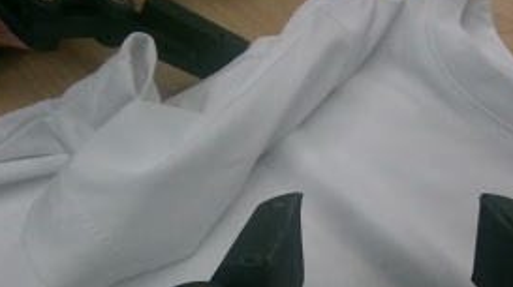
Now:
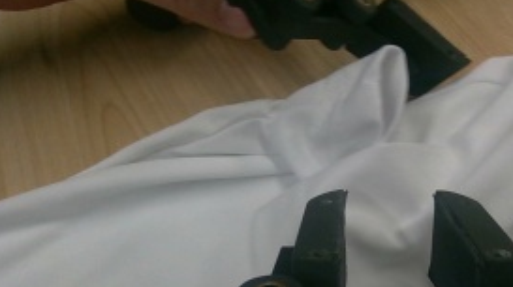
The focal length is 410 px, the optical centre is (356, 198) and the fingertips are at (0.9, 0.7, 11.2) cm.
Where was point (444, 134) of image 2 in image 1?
[220, 103]
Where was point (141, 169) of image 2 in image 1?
out of view
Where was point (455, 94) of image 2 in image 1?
[229, 71]
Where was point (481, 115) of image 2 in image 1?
[247, 83]
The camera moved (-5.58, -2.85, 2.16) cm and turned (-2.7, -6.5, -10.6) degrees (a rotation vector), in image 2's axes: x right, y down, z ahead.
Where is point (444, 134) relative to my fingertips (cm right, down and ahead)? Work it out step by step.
In image 1: (220, 103)
Lens distortion: small
With the camera's turn undone = (220, 103) rotated by (2.7, 6.5, 10.6) degrees = (289, 67)
Parallax in x = 289 − 444 = -155 px
Pixels from centre = 289 − 356 = -67 px
Depth = (focal length × move right − pixels from centre × move ahead) ÷ parallax = (410 × (-5.58) − (-67) × 2.16) ÷ (-155) = (-2287.8 − (-144.72)) ÷ (-155) = -2143.08 ÷ (-155) = 13.8 cm
Right of the camera = (x − centre x) × depth ÷ focal length = (444 − 356) × 13.8 ÷ 410 = 3.0 cm
Down from the camera = (y − centre y) × depth ÷ focal length = (134 − 198) × 13.8 ÷ 410 = -2.2 cm
Offset = (right, down, depth) − fingertips = (3.0, -2.2, 13.8) − (0.9, 0.7, 11.2) = (2.1, -2.9, 2.6) cm
Is that point where the fingertips would close? no
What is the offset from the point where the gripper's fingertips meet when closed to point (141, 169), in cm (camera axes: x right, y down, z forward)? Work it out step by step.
In image 1: out of view, so can't triangulate
Depth by eye ≈ 14.4 cm
Right of the camera = (x − centre x) × depth ÷ focal length = (141 − 356) × 14.4 ÷ 410 = -7.6 cm
Down from the camera = (y − centre y) × depth ÷ focal length = (169 − 198) × 14.4 ÷ 410 = -1.0 cm
Offset = (right, down, depth) − fingertips = (-7.6, -1.0, 14.4) − (0.9, 0.7, 11.2) = (-8.5, -1.7, 3.2) cm
Is that point where the fingertips would close? no
